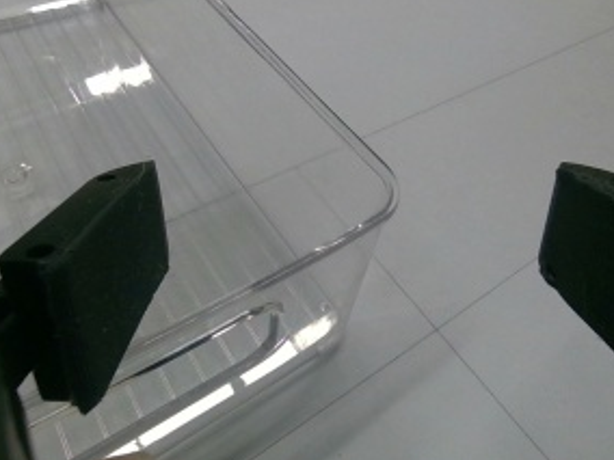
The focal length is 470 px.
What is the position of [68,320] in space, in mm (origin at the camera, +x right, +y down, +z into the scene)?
(-35, 13, 70)

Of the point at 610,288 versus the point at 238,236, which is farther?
the point at 238,236

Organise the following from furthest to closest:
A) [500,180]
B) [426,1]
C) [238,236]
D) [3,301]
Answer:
1. [426,1]
2. [500,180]
3. [238,236]
4. [3,301]

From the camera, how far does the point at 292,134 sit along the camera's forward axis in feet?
0.715

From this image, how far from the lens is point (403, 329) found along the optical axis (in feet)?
0.537

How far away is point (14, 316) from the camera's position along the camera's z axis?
0.069 m

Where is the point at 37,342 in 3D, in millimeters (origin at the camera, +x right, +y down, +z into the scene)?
(-40, 17, 71)

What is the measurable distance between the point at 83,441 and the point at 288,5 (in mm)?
255

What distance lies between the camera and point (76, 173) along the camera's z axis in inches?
7.72

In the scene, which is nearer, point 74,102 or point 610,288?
point 610,288

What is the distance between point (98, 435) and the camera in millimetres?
135

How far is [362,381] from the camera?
0.152 metres

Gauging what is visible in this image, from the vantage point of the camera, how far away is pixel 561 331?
0.548 feet

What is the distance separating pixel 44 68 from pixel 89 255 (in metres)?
0.209

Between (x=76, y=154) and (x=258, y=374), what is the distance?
4.93 inches

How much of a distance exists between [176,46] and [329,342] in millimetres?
184

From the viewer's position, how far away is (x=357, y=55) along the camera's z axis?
0.854ft

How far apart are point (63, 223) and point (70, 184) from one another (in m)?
0.130

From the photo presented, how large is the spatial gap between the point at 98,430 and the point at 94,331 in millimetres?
78

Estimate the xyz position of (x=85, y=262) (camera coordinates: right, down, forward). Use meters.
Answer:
(-0.034, 0.005, 0.073)

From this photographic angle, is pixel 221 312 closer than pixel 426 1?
Yes

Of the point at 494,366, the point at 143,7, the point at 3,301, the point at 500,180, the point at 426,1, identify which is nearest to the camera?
the point at 3,301

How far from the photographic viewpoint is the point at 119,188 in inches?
3.38
